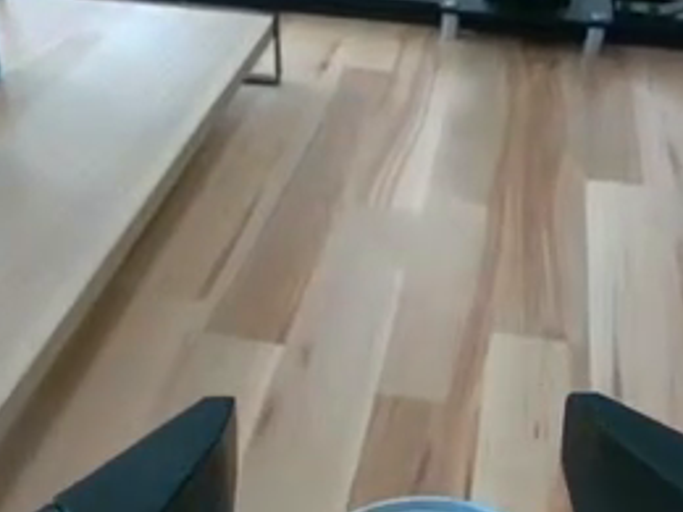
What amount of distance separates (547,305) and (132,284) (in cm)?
19.7

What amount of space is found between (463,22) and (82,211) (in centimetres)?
38.3

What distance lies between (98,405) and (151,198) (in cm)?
10.2

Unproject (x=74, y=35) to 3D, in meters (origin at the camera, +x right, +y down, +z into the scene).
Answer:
(-0.166, -0.137, 0.533)

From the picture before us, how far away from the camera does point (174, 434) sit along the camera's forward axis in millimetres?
92

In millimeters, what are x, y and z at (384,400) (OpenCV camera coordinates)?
(18, 60, 349)

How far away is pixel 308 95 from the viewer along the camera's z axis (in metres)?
0.571

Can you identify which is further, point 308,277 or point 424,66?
point 424,66

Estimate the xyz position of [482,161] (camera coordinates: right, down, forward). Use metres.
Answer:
(0.083, -0.055, 0.506)

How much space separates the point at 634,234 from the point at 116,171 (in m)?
0.265

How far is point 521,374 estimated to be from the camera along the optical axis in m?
0.363

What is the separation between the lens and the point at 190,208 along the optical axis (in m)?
0.462

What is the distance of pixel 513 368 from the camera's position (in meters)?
0.365

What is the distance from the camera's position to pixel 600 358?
37.3cm

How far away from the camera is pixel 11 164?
1.339 feet

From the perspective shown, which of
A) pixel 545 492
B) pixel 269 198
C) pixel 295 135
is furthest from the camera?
pixel 295 135

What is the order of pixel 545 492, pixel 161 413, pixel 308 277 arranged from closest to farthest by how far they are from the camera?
1. pixel 545 492
2. pixel 161 413
3. pixel 308 277

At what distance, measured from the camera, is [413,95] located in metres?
0.576

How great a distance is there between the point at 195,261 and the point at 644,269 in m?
0.223

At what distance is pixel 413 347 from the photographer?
0.375m

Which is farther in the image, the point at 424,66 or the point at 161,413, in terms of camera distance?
the point at 424,66

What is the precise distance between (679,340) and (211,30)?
337 mm

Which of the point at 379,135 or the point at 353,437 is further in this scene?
the point at 379,135
